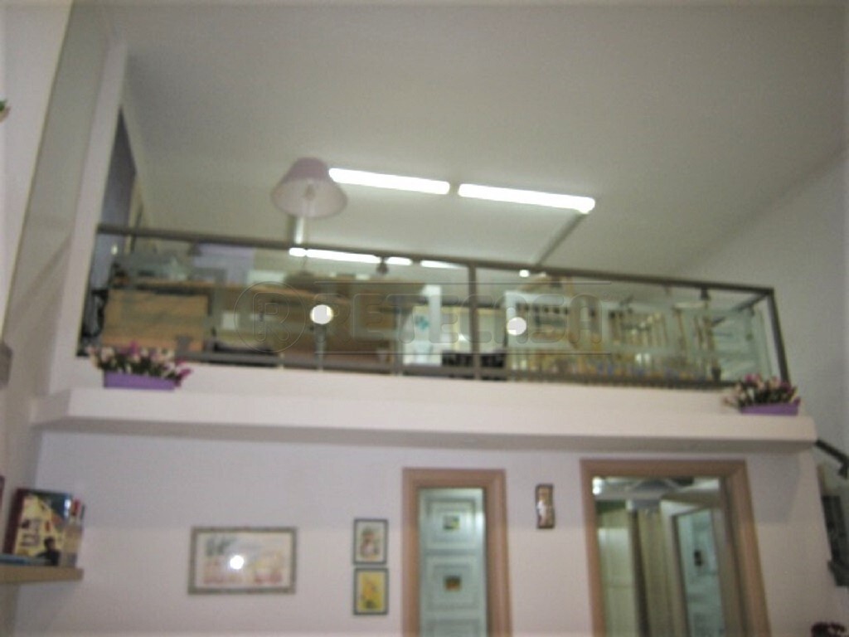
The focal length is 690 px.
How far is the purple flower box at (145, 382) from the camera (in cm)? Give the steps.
Endpoints: (102, 380), (178, 384)
True size ≈ 46.0 cm
Size in the image = √((178 − 102)² + (384 − 380)²) = 76 px
Depth = focal length × true size ÷ size in the image = 690 × 46.0 ÷ 76 = 417.6 cm
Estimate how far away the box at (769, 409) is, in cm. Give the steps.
Endpoints: (740, 408), (799, 408)
True size ≈ 45.5 cm
Size in the image = 799 − 740 = 59 px
Depth = focal length × true size ÷ size in the image = 690 × 45.5 ÷ 59 = 532.1 cm
